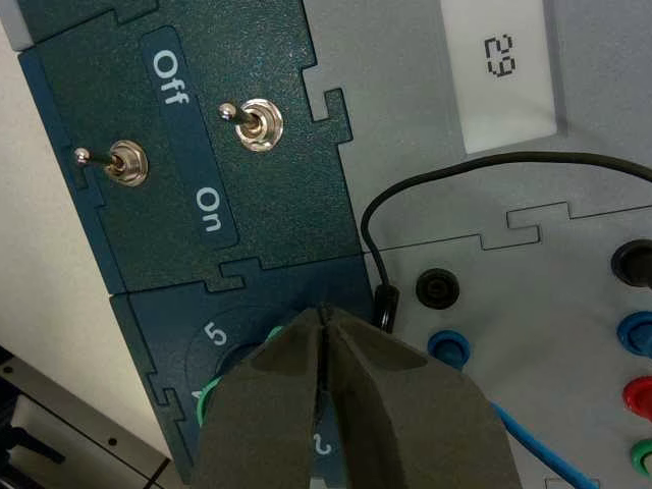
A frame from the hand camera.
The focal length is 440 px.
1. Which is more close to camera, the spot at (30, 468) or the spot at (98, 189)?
spot at (98, 189)
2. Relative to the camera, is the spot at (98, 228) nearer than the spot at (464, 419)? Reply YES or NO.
NO
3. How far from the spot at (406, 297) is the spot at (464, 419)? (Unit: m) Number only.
0.077
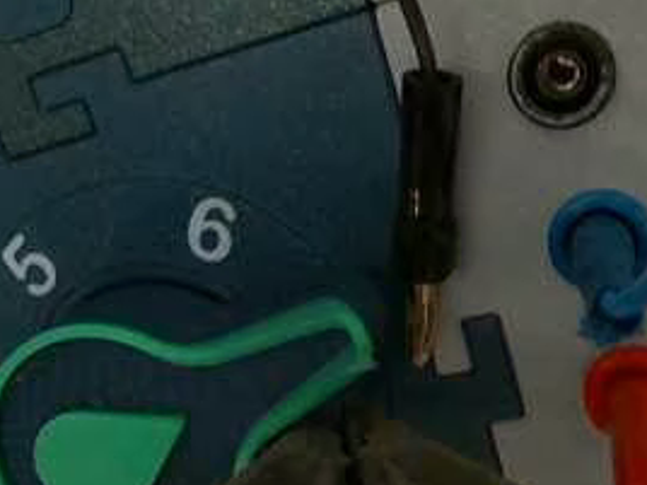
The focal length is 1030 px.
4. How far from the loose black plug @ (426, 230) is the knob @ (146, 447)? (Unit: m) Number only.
0.049
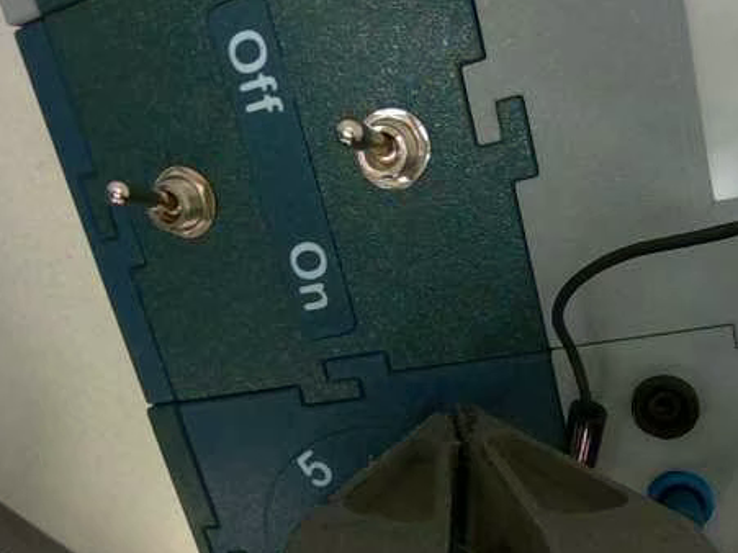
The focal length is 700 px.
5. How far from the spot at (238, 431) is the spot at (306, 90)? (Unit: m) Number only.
0.088
